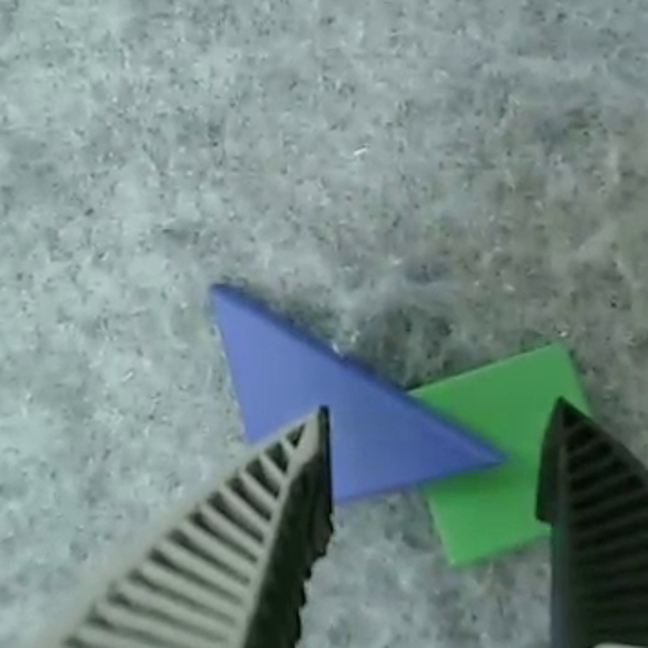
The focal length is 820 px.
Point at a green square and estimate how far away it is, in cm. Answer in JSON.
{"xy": [503, 401], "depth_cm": 16.1}
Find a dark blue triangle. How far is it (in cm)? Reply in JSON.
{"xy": [390, 443], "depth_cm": 15.3}
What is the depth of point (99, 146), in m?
0.176
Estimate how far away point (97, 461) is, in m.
0.172
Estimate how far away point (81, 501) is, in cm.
17.1
